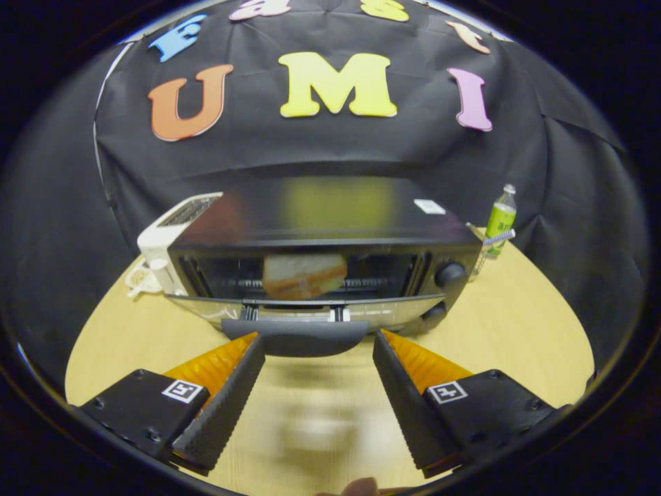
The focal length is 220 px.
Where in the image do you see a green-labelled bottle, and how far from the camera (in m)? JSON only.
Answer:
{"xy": [498, 224], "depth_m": 0.412}

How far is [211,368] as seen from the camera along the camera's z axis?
8.8 centimetres

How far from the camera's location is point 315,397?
0.207 meters

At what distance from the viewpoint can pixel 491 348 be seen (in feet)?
0.801

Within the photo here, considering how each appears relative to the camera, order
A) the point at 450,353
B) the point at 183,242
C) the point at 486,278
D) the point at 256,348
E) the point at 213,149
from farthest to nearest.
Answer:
the point at 213,149 → the point at 486,278 → the point at 450,353 → the point at 183,242 → the point at 256,348

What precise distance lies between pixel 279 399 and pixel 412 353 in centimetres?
19.5

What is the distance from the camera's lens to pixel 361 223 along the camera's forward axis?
0.231m

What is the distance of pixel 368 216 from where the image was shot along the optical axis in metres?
0.245

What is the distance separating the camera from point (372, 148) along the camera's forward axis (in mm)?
639

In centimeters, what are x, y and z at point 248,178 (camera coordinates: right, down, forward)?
(-26.1, -26.0, 65.0)

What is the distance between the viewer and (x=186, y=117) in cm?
49.2

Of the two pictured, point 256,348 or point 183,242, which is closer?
point 256,348

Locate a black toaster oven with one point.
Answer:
(323,220)

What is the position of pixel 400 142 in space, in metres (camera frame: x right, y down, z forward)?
(0.234, -0.398, 0.630)

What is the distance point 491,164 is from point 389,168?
0.483m

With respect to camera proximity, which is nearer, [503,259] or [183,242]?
[183,242]

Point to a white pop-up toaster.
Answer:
(168,234)

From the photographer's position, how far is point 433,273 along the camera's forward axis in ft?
0.712

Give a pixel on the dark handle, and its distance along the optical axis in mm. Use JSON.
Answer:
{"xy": [295, 336], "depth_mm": 142}

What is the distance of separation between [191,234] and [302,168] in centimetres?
52.6

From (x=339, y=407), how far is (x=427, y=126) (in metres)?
0.862

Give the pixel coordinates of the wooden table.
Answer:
(516, 331)
